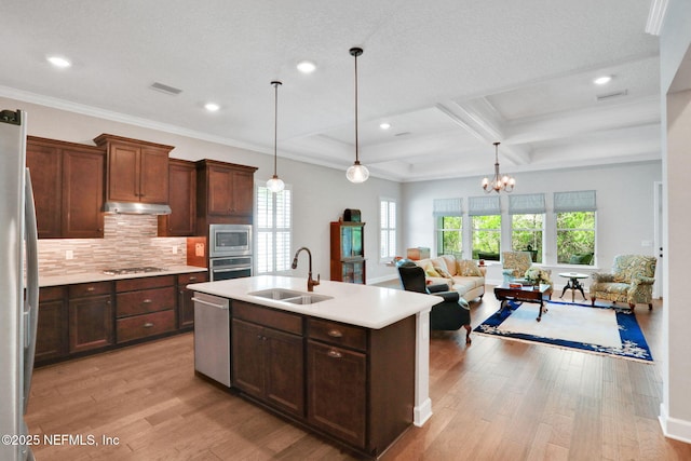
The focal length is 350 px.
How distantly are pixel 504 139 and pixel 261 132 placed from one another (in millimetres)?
3936

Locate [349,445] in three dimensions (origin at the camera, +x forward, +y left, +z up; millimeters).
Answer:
(2250, -24, -1373)

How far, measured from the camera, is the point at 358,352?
2176 millimetres

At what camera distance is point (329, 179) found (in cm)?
771

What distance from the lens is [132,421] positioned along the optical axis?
265cm

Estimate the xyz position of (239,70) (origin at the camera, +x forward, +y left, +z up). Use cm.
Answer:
(333, 100, 151)

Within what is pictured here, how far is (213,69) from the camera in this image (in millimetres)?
3297

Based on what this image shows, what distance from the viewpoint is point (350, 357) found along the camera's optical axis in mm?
2213

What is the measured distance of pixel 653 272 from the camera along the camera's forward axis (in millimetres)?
6117

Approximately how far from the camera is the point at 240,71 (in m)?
3.35

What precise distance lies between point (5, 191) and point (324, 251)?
633 cm

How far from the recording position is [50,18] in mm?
2496

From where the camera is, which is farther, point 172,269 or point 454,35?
point 172,269

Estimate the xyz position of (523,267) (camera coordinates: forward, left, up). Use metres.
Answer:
(7.70, -3.88, -0.80)

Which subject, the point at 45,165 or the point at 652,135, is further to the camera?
the point at 652,135

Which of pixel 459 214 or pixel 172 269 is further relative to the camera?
pixel 459 214

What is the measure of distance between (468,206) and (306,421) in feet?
26.0

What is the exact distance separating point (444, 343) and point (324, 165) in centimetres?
452

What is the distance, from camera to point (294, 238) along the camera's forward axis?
22.3ft

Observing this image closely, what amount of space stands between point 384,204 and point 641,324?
235 inches

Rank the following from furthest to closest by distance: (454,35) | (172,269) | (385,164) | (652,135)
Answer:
1. (385,164)
2. (652,135)
3. (172,269)
4. (454,35)

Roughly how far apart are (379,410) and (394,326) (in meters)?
0.52

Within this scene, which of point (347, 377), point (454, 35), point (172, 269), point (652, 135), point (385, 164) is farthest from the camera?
point (385, 164)
